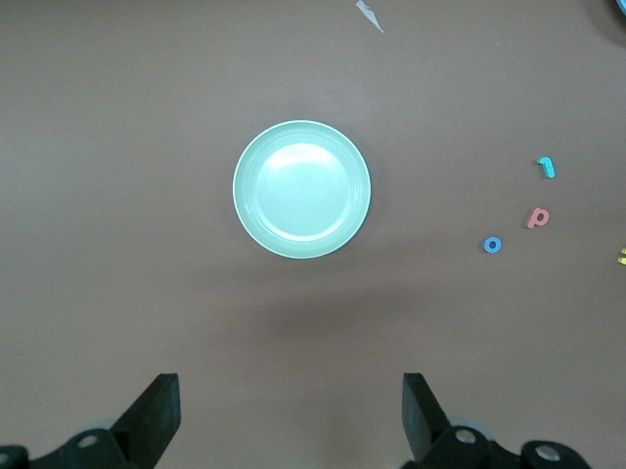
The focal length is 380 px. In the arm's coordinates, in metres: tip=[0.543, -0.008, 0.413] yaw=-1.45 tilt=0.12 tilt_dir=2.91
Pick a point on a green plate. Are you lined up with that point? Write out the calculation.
Green plate: at (300, 190)
Spot straight below the gripper: (320, 225)
Error right in the image ≈ -0.028 m
Error up in the image ≈ 0.054 m
Image right, in the arm's axes = (cos(yaw), sin(yaw)) = (cos(-1.45), sin(-1.45)) = (0.121, -0.993)
Image up, in the arm's axes = (-sin(yaw), cos(yaw)) = (0.993, 0.121)
Move = error right × image right + error up × image up = -0.028 × (0.121, -0.993) + 0.054 × (0.993, 0.121) = (0.050, 0.034) m
Target = tip + move = (0.543, -0.008) + (0.050, 0.034) = (0.593, 0.026) m
Length of the move = √(0.050² + 0.034²) = 0.060 m
Lined up (within 0.02 m)? 0.060 ≥ 0.02, so no
